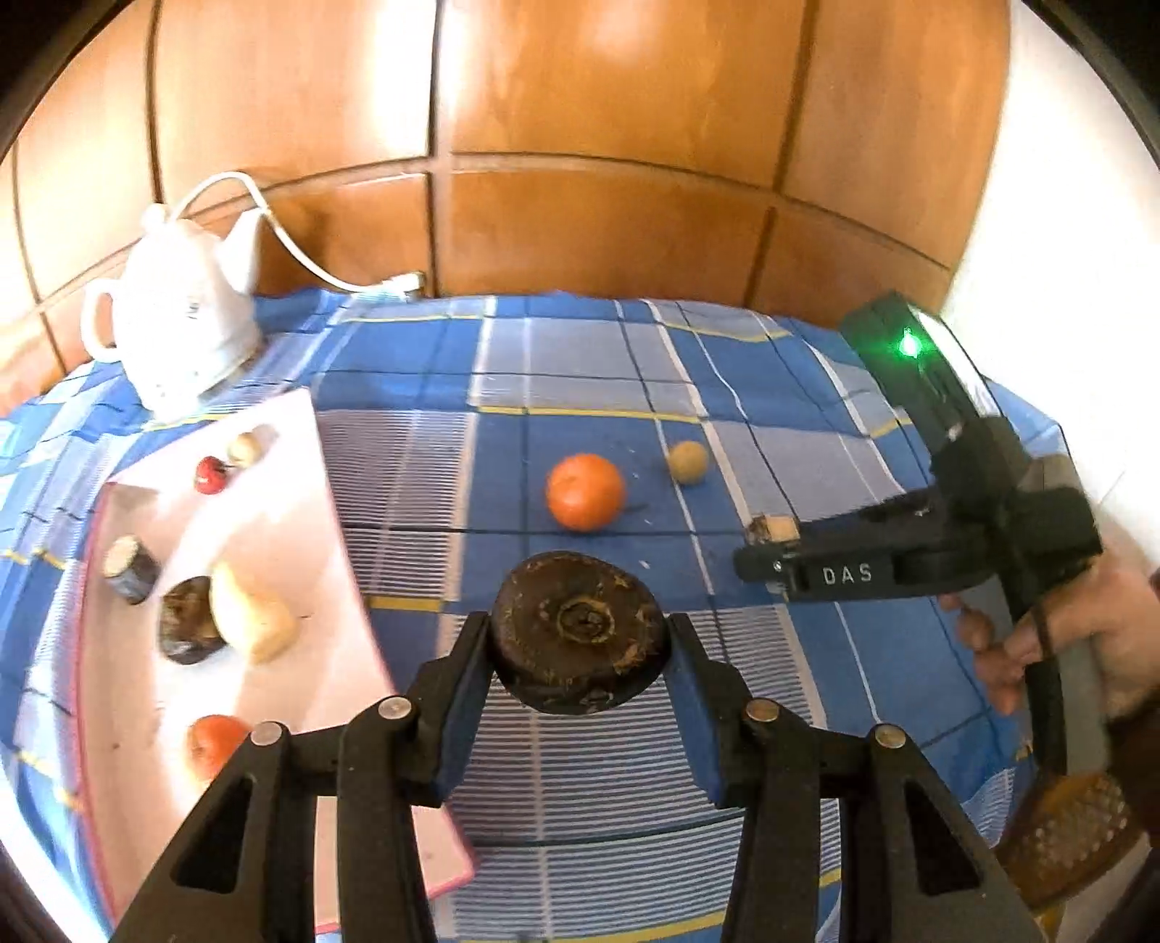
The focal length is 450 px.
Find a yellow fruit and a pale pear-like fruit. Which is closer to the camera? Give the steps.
Yellow fruit: pixel (686, 462), depth ≈ 26.9 cm
Pale pear-like fruit: pixel (250, 617), depth ≈ 15.0 cm
Comparison: 15.0 < 26.9
Closer: pale pear-like fruit
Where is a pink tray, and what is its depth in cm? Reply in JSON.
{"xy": [340, 550], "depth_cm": 17.7}
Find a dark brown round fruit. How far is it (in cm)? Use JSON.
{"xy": [578, 627], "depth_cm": 10.2}
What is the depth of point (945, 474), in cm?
10.5
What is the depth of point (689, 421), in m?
0.322
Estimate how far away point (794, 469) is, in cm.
30.0
